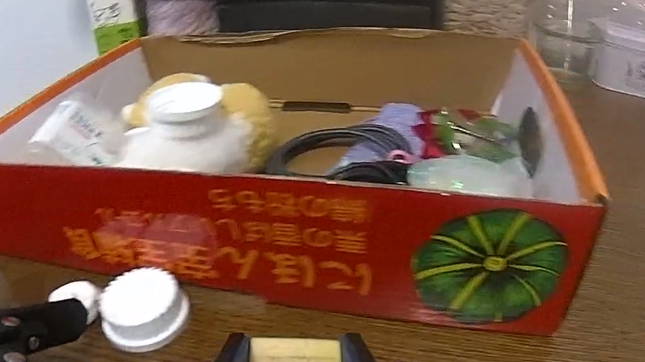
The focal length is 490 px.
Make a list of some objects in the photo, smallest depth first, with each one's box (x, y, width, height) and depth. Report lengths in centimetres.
- white plastic cap: [99, 268, 91, 84]; 20.3 cm
- white plastic cap: [47, 281, 54, 43]; 22.3 cm
- white plastic cap: [146, 82, 76, 42]; 24.2 cm
- white plastic bottle: [116, 82, 135, 92]; 24.3 cm
- yellow plush toy: [122, 73, 155, 98]; 28.3 cm
- black coiled cable: [265, 123, 147, 61]; 31.5 cm

